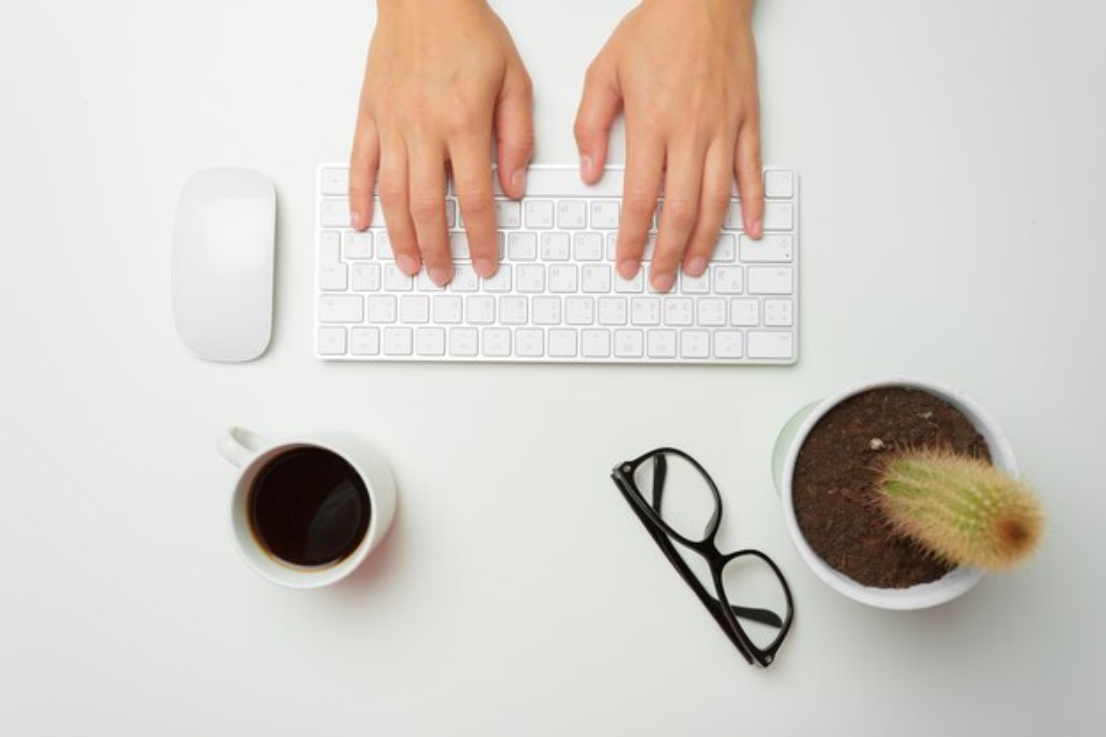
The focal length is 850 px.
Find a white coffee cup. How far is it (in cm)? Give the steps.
Position in the image: (271, 451)
Endpoints: (235, 483), (391, 522)
Size in the image = √((391 - 235)² + (522 - 483)²) = 161 px
True size ≈ 8.5 cm
Distance = focal length × true size / size in the image = 850 × 8.5 / 161 = 44.9 cm
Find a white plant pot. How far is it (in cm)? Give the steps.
Position in the image: (815, 561)
Endpoints: (868, 380), (894, 608)
Size in the image = √((894 - 868)² + (608 - 380)²) = 229 px
True size ≈ 11.4 cm
Distance = focal length × true size / size in the image = 850 × 11.4 / 229 = 42.3 cm
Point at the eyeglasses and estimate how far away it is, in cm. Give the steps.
Position in the image: (695, 531)
Endpoints: (640, 456), (778, 649)
Size in the image = √((778 - 640)² + (649 - 456)²) = 237 px
True size ≈ 14.0 cm
Distance = focal length × true size / size in the image = 850 × 14.0 / 237 = 50.2 cm
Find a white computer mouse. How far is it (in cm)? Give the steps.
Position in the image: (225, 264)
Endpoints: (221, 359), (227, 168)
Size in the image = √((227 - 221)² + (359 - 168)²) = 191 px
True size ≈ 11.1 cm
Distance = focal length × true size / size in the image = 850 × 11.1 / 191 = 49.4 cm
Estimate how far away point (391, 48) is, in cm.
49.3
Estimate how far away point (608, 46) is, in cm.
50.1
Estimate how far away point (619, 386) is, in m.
0.506
